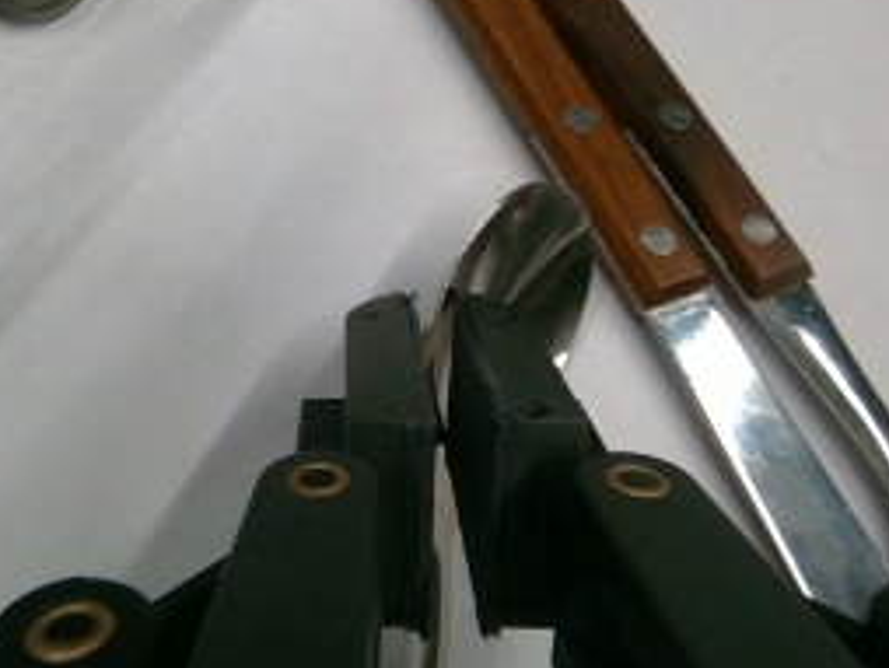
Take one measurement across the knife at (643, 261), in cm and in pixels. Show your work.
Real size ≈ 1.5 cm
Edges: (616, 278), (691, 232)
Apparent size = √((691 − 616)² + (278 − 232)²) = 88 px
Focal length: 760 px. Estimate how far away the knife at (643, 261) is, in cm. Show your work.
Distance from the camera = focal length × real size ÷ apparent size = 760 × 1.5 ÷ 88 = 13.0 cm
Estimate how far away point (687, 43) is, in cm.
16.4
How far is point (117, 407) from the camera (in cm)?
11.9
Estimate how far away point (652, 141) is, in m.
0.140
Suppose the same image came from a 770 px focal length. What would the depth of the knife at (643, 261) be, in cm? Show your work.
Distance from the camera = focal length × real size ÷ apparent size = 770 × 1.5 ÷ 88 = 13.1 cm
